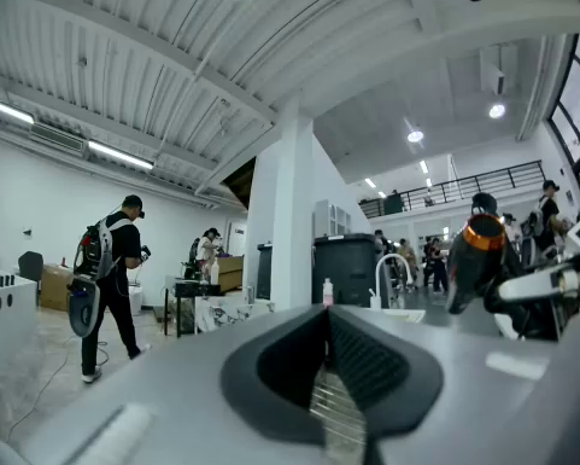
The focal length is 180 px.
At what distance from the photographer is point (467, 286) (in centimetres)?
18.8

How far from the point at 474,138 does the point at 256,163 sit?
6713 millimetres

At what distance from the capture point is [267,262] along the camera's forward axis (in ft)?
6.509

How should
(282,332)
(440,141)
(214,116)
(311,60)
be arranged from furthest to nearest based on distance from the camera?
(440,141)
(214,116)
(311,60)
(282,332)

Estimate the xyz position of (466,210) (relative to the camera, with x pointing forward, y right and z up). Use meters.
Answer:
(4.104, 5.503, 0.575)

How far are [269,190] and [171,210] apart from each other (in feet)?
9.849

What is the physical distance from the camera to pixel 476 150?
3855 millimetres

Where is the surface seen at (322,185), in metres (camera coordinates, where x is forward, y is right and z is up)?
(3.424, 0.626, 0.922)

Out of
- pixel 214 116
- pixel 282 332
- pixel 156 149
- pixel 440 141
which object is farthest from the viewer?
pixel 440 141

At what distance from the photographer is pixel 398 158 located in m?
5.097

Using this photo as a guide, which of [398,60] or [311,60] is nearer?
[398,60]

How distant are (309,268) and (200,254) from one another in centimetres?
237.5

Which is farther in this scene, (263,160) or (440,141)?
(440,141)

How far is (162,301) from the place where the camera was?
3.589m

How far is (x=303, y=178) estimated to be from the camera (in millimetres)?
1609

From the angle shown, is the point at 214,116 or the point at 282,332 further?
the point at 214,116

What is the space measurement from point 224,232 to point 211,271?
277.5cm

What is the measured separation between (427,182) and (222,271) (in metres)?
7.013

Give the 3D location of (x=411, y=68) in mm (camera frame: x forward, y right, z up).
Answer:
(1039, 1066, 1513)

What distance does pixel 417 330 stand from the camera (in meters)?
0.065

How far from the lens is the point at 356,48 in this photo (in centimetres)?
117.7

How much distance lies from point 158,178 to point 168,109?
7.364 ft

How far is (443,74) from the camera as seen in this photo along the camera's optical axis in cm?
221.1
